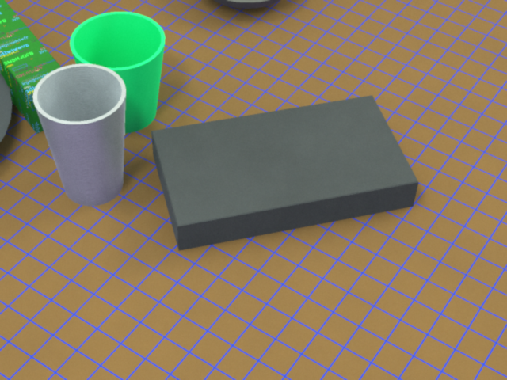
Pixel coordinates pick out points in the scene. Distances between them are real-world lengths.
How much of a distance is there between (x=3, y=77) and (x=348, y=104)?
30.5cm

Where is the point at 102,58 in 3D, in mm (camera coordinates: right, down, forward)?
(-132, -116, 797)

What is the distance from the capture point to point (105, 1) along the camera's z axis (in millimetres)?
924

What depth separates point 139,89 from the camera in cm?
75.4

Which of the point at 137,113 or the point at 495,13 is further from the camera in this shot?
the point at 495,13

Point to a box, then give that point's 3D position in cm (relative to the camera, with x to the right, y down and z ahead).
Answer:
(280, 171), at (2.2, -1.5, 72.4)

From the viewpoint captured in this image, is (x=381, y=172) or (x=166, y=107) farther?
(x=166, y=107)

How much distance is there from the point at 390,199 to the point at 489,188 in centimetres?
9.4

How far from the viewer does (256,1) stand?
0.885 m

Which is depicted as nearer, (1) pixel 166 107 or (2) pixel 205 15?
(1) pixel 166 107

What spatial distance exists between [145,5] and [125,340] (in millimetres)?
402

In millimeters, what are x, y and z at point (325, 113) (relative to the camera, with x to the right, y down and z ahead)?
(62, -65, 772)

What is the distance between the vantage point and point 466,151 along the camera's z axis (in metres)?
0.788

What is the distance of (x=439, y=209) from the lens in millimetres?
741

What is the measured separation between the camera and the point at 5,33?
811mm

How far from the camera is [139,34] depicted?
786 millimetres

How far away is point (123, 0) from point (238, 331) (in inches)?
16.49

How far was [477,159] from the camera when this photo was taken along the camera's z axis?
30.78 inches
